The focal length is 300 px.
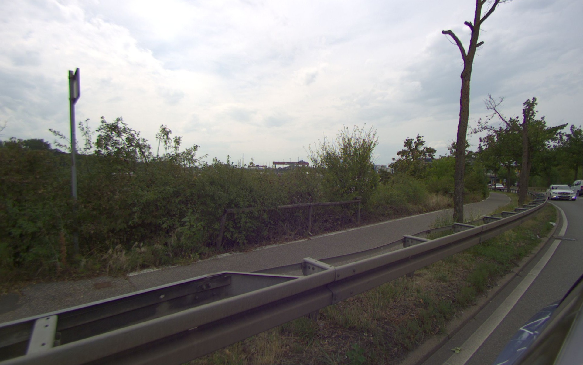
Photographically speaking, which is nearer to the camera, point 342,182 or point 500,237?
point 500,237

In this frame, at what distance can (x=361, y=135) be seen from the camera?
10.0m

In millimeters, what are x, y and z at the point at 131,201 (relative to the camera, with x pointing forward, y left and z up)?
(4695, 2438, -334)

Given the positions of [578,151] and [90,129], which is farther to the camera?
[578,151]

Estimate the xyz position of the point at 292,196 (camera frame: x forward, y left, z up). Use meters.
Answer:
(7.31, -0.13, -0.41)

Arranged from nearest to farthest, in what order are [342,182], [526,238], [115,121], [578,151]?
[115,121], [526,238], [342,182], [578,151]

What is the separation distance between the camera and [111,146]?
206 inches

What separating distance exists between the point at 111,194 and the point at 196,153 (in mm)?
2570

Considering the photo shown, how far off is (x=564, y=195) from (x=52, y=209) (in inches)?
1459

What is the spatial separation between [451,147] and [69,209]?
133ft

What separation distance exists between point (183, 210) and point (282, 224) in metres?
2.31

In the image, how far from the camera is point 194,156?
22.9 ft

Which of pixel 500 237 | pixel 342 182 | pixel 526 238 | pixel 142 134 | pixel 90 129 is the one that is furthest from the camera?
pixel 342 182

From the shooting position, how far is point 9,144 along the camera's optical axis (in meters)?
3.94

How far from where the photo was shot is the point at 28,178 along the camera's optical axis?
4108 mm

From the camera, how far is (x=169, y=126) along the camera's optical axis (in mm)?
6982

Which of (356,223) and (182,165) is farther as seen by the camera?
(356,223)

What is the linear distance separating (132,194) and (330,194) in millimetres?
5331

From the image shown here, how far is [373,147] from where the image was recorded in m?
10.3

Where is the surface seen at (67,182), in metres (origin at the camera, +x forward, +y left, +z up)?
(4.68, 3.42, -0.05)

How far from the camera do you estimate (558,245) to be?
7.39 metres

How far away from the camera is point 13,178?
13.3 ft

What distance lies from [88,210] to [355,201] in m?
6.60
